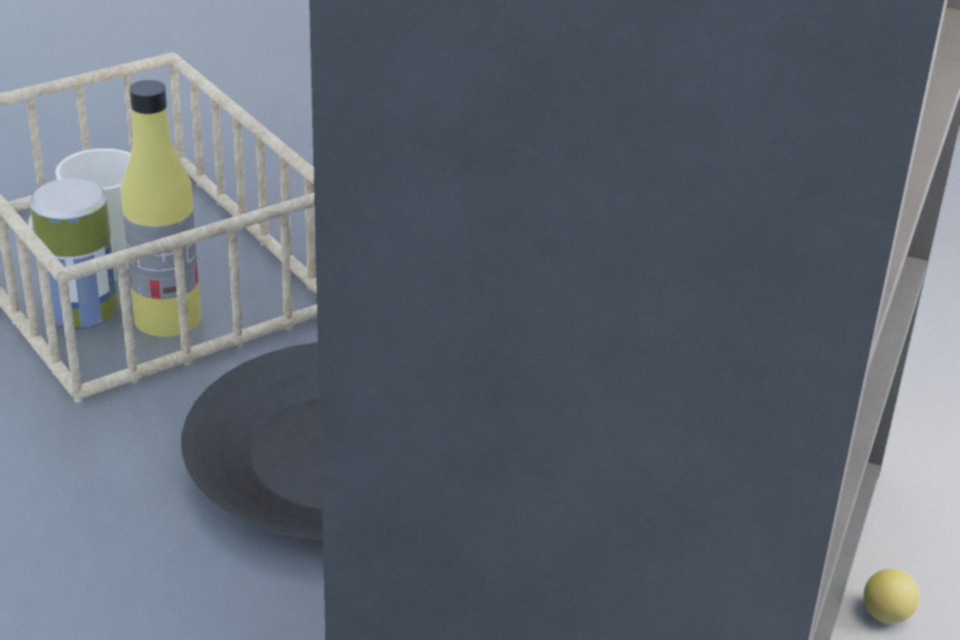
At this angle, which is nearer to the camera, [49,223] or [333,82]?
[333,82]

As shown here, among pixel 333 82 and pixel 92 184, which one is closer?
pixel 333 82

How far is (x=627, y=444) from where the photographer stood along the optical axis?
809 mm

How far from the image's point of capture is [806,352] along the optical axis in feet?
2.434

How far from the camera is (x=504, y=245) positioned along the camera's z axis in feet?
2.538

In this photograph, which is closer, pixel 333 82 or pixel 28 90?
pixel 333 82

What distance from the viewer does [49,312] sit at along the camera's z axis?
135.0 cm

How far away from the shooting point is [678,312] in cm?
75.6

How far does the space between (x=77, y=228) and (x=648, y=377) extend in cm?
74.5

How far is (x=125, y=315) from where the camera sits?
4.402 ft

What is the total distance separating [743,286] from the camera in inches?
28.97

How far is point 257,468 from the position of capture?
128.8 cm

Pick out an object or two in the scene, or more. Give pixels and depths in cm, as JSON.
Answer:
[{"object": "can", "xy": [74, 241], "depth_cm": 138.9}]

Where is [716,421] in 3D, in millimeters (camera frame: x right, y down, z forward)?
(115, 49, 781)

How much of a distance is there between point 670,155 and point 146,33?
1.371m

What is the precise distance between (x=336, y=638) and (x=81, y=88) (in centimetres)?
79.7

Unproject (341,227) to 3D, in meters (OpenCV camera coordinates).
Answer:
(-0.069, -0.046, 0.805)

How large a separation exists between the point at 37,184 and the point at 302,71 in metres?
0.375
